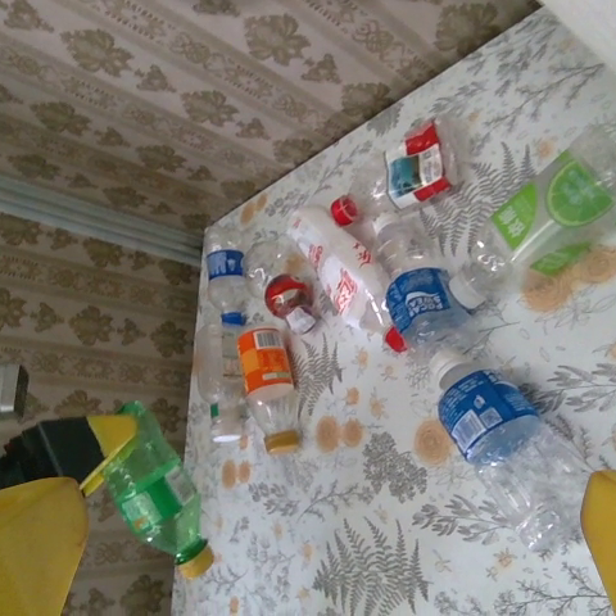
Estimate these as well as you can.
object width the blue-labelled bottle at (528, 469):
5.9 cm
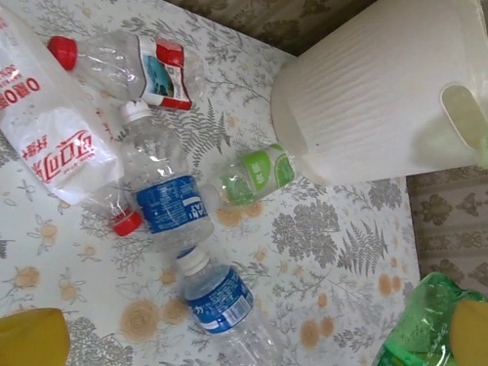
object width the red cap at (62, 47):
2.4 cm
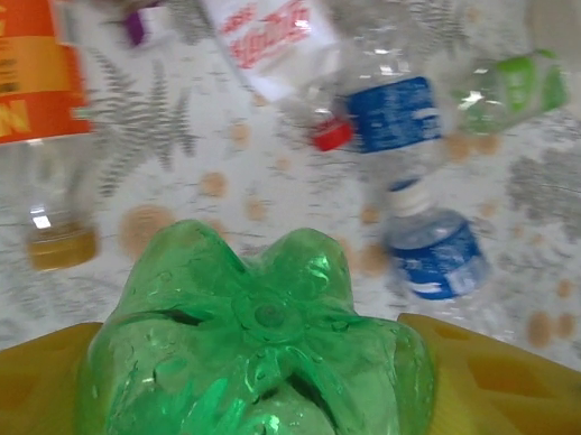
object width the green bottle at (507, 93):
5.2 cm
